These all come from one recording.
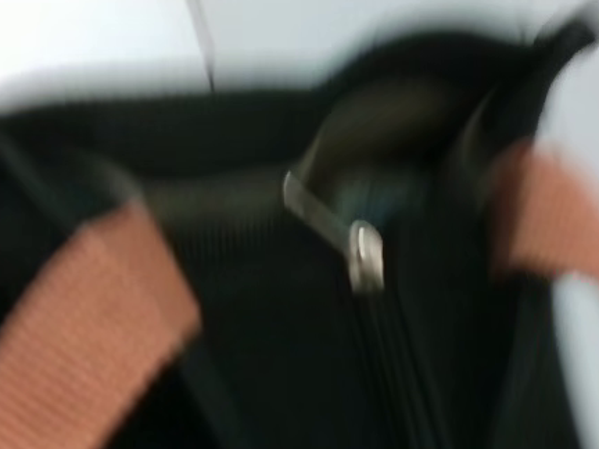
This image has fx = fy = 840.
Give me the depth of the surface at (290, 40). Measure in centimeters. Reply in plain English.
The camera is 82.1 cm from the surface at (290, 40).

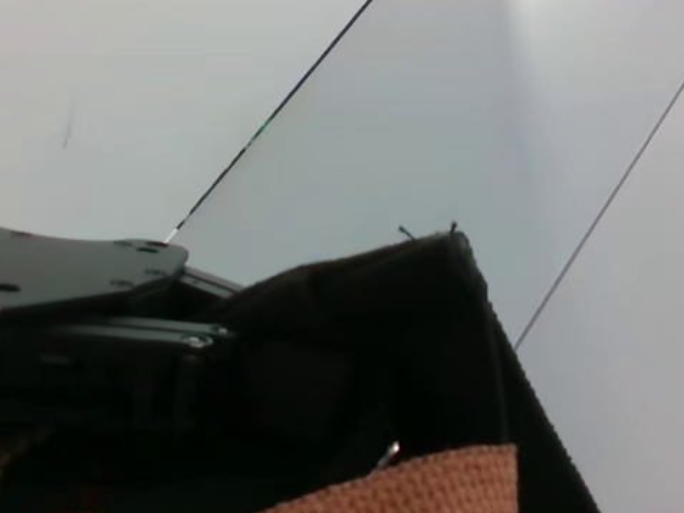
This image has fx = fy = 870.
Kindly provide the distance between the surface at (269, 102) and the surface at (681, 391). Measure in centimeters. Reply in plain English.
roughly 53.7 cm

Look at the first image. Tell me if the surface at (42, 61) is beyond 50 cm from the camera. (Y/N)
Y

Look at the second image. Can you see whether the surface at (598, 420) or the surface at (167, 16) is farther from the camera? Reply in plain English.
The surface at (167, 16), by depth.

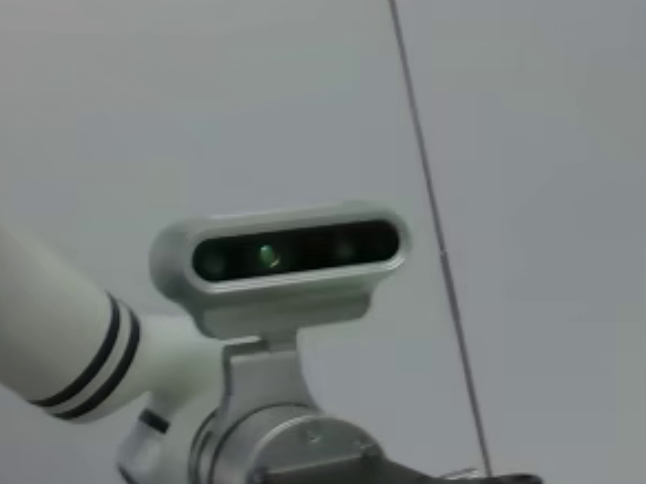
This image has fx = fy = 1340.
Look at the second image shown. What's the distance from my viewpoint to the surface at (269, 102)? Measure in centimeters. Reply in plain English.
95.9 cm from the camera.

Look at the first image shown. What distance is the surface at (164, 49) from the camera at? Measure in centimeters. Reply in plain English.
The surface at (164, 49) sits about 90.9 cm away.

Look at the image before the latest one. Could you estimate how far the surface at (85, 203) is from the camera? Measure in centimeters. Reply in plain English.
I'd estimate 81.0 cm.

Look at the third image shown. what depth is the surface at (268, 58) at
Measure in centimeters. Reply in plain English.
Somewhere near 82.7 cm.

